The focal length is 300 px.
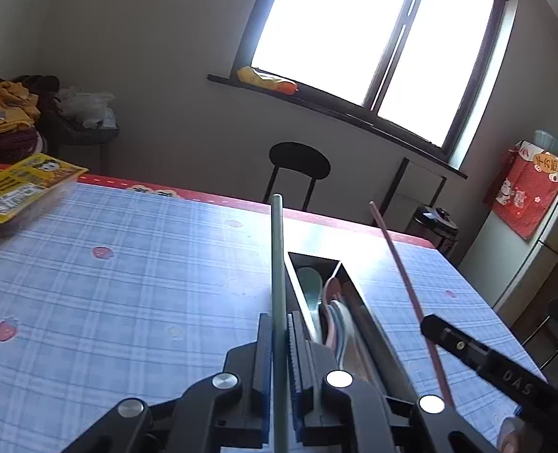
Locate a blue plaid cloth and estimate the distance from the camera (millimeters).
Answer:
(82, 303), 247 millimeters

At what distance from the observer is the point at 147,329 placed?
10.00 inches

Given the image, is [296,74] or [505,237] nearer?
[296,74]

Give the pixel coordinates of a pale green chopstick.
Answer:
(278, 269)

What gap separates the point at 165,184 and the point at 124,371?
44.33 inches

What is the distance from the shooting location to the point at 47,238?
0.984ft

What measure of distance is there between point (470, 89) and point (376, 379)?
1.926 meters

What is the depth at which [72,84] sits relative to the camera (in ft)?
2.956

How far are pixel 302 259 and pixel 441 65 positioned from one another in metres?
1.672

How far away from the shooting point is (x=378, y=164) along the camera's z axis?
145.2 cm

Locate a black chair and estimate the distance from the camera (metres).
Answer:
(299,166), 1.159 metres

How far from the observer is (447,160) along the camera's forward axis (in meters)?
1.663

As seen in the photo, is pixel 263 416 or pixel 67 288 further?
pixel 67 288

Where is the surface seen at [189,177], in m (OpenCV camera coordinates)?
(-0.384, -0.217, 1.242)

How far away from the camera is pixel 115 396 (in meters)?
0.182

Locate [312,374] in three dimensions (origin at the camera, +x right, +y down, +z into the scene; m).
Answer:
(0.010, 0.045, 0.083)

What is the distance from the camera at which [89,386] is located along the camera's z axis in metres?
0.179

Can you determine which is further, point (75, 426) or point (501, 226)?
point (501, 226)

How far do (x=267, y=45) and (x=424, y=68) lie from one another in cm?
88.5

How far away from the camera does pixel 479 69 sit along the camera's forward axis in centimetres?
139.8

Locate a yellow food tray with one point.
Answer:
(19, 191)
